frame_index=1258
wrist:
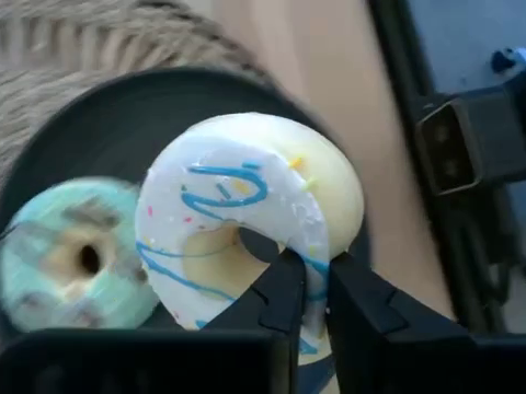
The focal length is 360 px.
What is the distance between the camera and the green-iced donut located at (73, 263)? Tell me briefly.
In this image, the depth of the green-iced donut located at (73, 263) is roughly 15.8 centimeters.

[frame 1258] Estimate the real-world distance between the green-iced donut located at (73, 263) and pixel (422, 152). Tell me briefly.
The green-iced donut located at (73, 263) and pixel (422, 152) sit about 18.1 centimeters from each other.

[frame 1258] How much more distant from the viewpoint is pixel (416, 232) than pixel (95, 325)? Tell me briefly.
The camera's distance to pixel (416, 232) is greater than its distance to pixel (95, 325) by 3.6 centimeters.

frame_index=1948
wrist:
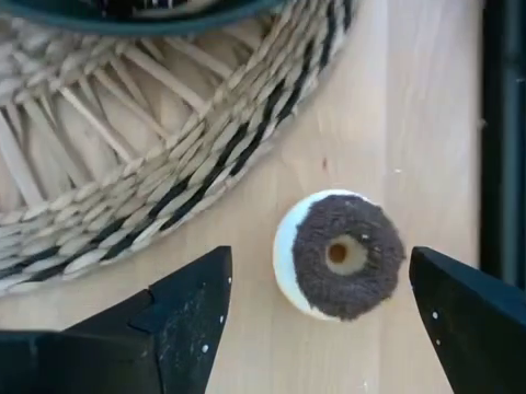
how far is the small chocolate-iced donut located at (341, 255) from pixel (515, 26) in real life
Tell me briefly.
From pixel (515, 26) to the small chocolate-iced donut located at (341, 255) it is 13.2 centimeters.

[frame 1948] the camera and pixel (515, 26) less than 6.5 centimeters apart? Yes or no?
no

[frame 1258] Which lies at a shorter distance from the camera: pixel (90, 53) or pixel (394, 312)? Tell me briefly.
Of pixel (90, 53) and pixel (394, 312), the lower depth value goes to pixel (394, 312).

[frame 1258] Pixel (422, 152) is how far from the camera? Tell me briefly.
The depth of pixel (422, 152) is 19.0 centimeters.

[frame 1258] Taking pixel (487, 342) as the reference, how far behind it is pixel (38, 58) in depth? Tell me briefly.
From the viewpoint, pixel (38, 58) is farther than pixel (487, 342) by approximately 17.5 centimeters.

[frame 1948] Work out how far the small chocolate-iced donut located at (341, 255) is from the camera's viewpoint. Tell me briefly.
The distance between the lens and the small chocolate-iced donut located at (341, 255) is 12.5 centimeters.

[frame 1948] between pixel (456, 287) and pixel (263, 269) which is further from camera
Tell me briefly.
Of pixel (456, 287) and pixel (263, 269), the one with the larger depth is pixel (263, 269).

